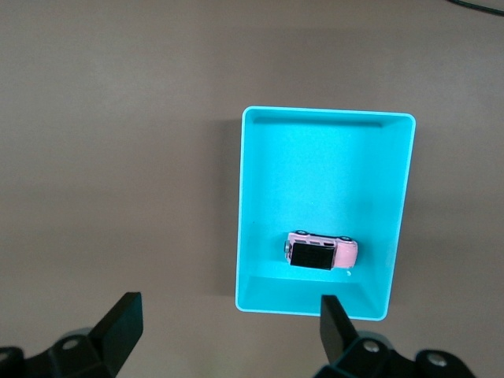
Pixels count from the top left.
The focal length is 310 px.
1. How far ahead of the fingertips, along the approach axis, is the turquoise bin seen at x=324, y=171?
In the pointing direction, the distance still to close between the jaws and the turquoise bin seen at x=324, y=171 is 38.2 centimetres.
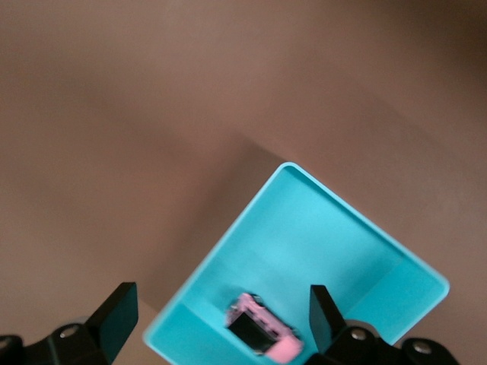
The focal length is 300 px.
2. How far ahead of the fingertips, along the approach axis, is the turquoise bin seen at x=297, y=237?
In the pointing direction, the distance still to close between the jaws and the turquoise bin seen at x=297, y=237 is 28.1 centimetres.
